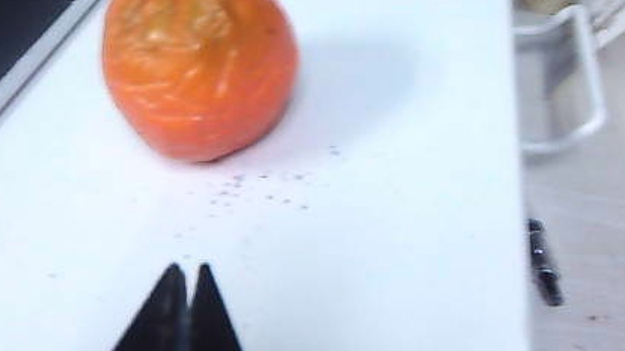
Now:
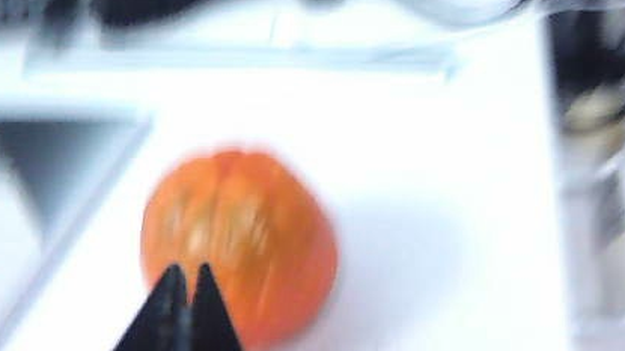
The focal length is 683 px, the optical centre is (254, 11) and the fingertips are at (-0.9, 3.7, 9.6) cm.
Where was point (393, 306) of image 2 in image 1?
[349, 119]
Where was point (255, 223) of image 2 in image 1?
[218, 10]
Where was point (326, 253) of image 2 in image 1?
[287, 55]
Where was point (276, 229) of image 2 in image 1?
[239, 18]
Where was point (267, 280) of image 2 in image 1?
[228, 65]
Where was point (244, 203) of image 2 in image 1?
out of view
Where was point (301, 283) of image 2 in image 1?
[263, 73]
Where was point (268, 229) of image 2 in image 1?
[231, 17]
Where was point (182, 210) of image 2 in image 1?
[144, 3]
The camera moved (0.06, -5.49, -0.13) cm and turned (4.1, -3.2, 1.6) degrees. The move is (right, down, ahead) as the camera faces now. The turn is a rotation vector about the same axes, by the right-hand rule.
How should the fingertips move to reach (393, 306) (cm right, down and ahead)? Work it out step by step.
Same point in image 1: (349, 119)
Lens distortion: small
Without the rotation = (349, 119) rotated by (-4.1, 3.2, -1.6) degrees = (394, 168)
Parallax in y = 168 - 306 = -138 px
Pixels from centre = 168 - 11 = 157 px
Depth = (focal length × move down - pixels from centre × move ahead) / parallax = (683 × (-5.49) - 157 × (-0.13)) / (-138) = (-3749.67 - (-20.41)) / (-138) = -3729.26 / (-138) = 27.0 cm
Right of the camera = (x - centre x) × depth / focal length = (393 - 254) × 27.0 / 683 = 5.5 cm
Down from the camera = (y - centre y) × depth / focal length = (306 - 11) × 27.0 / 683 = 11.7 cm
From the fingertips = (right, down, depth) - fingertips = (5.5, 11.7, 27.0) - (-0.9, 3.7, 9.6) = (6.4, 8.0, 17.4) cm
Would the fingertips close on that exact spot? no
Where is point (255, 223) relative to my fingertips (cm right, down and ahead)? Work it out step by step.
Same point in image 1: (218, 10)
Lens distortion: small
Without the rotation = (218, 10) rotated by (-4.1, 3.2, -1.6) degrees = (257, 59)
Parallax in y = 59 - 223 = -164 px
Pixels from centre = 59 - 11 = 48 px
Depth = (focal length × move down - pixels from centre × move ahead) / parallax = (683 × (-5.49) - 48 × (-0.13)) / (-164) = (-3749.67 - (-6.24)) / (-164) = -3743.43 / (-164) = 22.8 cm
Right of the camera = (x - centre x) × depth / focal length = (255 - 254) × 22.8 / 683 = 0.0 cm
Down from the camera = (y - centre y) × depth / focal length = (223 - 11) × 22.8 / 683 = 7.1 cm
From the fingertips = (right, down, depth) - fingertips = (0.0, 7.1, 22.8) - (-0.9, 3.7, 9.6) = (0.9, 3.4, 13.2) cm
Would the fingertips close on that exact spot? no
